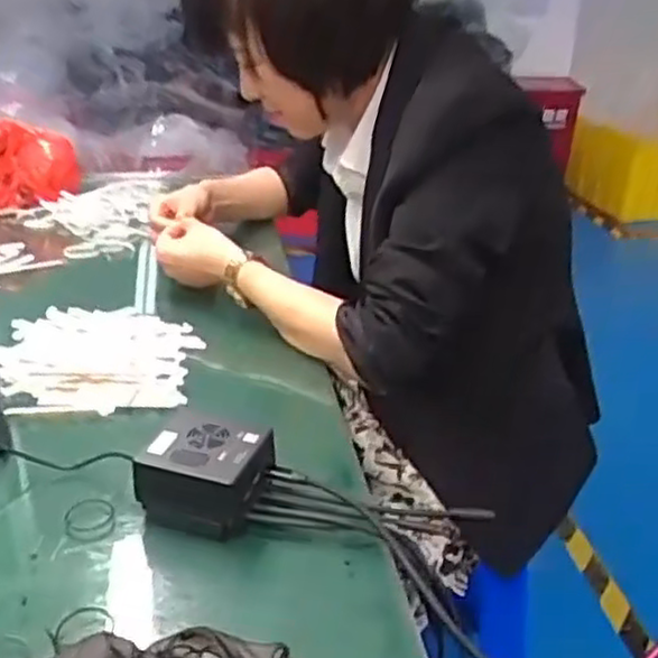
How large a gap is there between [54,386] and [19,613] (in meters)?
0.252

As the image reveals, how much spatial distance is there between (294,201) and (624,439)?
1658 millimetres

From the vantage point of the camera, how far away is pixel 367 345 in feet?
2.386

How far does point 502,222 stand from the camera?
0.773 m

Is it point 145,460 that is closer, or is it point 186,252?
point 145,460

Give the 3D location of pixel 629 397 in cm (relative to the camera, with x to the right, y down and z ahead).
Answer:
(89.6, 20.4, 241.0)

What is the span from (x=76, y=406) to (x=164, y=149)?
90.71 inches

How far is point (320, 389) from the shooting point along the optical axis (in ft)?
2.639

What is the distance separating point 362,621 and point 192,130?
98.54 inches

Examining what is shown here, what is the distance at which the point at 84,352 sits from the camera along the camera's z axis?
0.720m

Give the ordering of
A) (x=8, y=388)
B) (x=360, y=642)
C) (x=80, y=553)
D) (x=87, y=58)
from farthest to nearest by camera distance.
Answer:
1. (x=87, y=58)
2. (x=8, y=388)
3. (x=80, y=553)
4. (x=360, y=642)

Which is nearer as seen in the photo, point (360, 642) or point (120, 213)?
point (360, 642)

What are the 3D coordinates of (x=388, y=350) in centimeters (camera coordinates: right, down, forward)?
(5.4, 1.9, 72.9)

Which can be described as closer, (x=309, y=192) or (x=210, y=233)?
(x=210, y=233)

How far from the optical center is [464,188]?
76.3 centimetres

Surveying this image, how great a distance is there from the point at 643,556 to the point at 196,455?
2169mm

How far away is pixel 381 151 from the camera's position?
900 mm

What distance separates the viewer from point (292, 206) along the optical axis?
1154mm

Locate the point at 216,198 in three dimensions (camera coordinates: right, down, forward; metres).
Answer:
(-0.140, -0.162, 1.009)

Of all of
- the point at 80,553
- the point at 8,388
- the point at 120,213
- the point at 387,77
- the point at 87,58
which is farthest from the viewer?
the point at 87,58

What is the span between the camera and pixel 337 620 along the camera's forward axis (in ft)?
1.579

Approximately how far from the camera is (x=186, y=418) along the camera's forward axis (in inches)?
22.79

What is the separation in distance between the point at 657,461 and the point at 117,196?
1.901 meters
